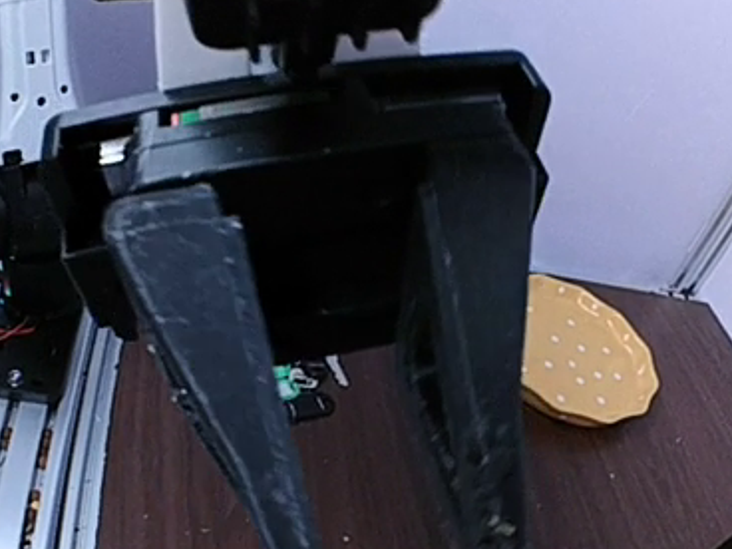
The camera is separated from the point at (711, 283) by 83.4 centimetres.
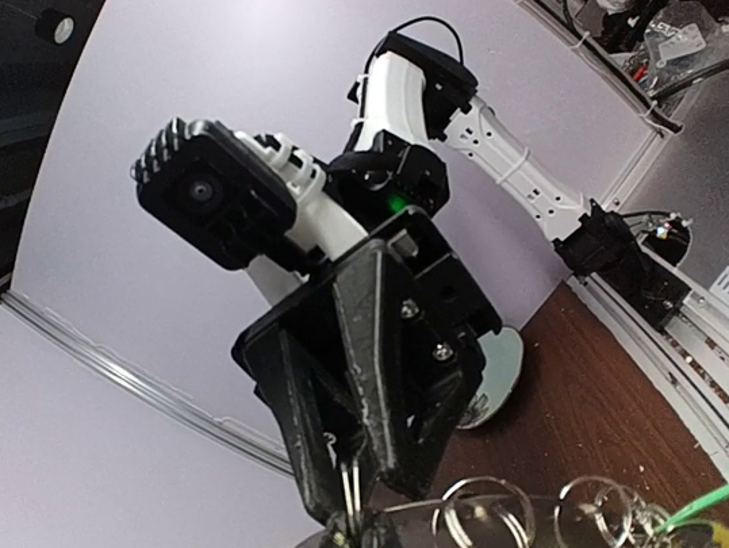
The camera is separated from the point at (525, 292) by 78.8 centimetres.
